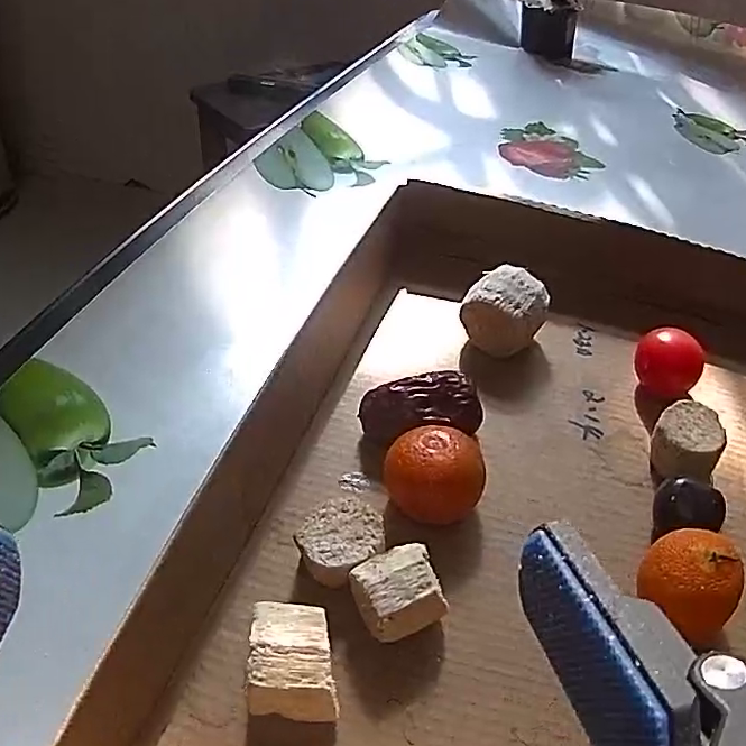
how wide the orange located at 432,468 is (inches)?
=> approximately 1.3 in
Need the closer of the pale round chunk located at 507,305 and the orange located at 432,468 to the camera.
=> the orange
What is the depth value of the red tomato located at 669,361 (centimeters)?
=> approximately 24.5 cm
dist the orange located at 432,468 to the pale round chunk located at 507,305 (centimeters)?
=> approximately 8.9 cm
